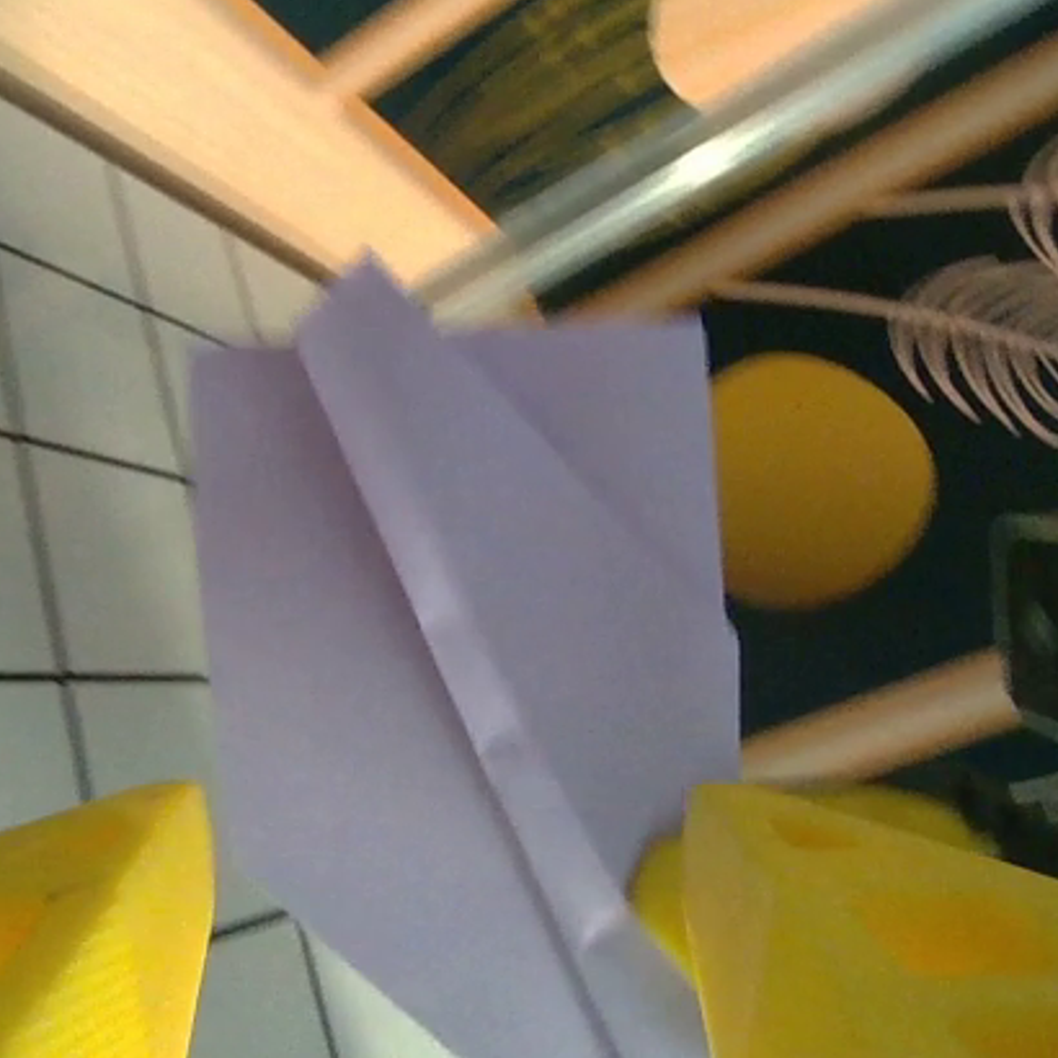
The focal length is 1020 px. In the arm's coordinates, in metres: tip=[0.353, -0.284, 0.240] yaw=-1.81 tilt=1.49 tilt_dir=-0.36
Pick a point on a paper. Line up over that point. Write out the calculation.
Paper: at (476, 654)
Spot straight below the gripper: left of the picture
Error right in the picture ~ 0.047 m
Error up in the picture ~ 0.073 m
Picture right, in the arm's axes = (cos(yaw), sin(yaw)) = (cos(-1.81), sin(-1.81)) = (-0.237, -0.972)
Picture up, in the arm's axes = (-sin(yaw), cos(yaw)) = (0.972, -0.237)
Move = error right * picture right + error up * picture up = 0.047 * (-0.237, -0.972) + 0.073 * (0.972, -0.237) = (0.060, -0.063) m
New position = tip + move = (0.353, -0.284) + (0.060, -0.063) = (0.413, -0.347) m
Distance to move = sqrt(0.060**2 + (-0.063)**2) = 0.087 m
Lined up already (within 0.02 m)? 0.087 >= 0.02, so no
